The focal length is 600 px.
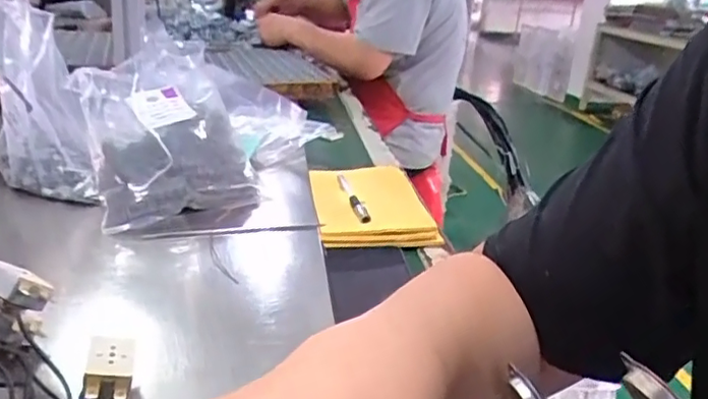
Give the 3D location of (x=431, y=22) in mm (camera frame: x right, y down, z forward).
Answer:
(198, -448, 1532)

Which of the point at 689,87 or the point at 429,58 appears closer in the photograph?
the point at 689,87

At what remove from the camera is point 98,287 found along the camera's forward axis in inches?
25.08

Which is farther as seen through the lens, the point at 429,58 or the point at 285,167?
the point at 429,58

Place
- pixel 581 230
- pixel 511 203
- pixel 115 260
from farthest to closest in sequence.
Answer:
pixel 511 203, pixel 115 260, pixel 581 230

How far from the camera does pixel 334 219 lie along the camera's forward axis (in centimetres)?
66.5

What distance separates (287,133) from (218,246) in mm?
323

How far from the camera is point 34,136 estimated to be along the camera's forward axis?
0.642m

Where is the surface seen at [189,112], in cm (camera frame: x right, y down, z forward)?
(-18.1, -9.6, 66.4)

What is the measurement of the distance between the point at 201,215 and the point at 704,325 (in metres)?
0.473

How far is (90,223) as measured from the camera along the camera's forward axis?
626 mm

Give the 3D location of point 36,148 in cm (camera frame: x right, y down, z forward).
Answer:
(-34.8, -5.6, 66.0)

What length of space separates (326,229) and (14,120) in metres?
0.344

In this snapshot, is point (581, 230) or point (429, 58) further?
point (429, 58)

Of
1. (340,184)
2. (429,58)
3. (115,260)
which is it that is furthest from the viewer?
(429,58)

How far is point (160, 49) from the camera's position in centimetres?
69.4

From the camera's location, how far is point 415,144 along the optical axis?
64.83 inches

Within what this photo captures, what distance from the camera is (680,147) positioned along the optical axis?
0.283 metres

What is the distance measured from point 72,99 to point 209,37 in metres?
1.199

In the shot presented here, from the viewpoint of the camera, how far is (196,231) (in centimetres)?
57.7

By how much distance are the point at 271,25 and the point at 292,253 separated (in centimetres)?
96.3

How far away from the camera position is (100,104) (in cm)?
69.2

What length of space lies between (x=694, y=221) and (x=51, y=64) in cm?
66.0
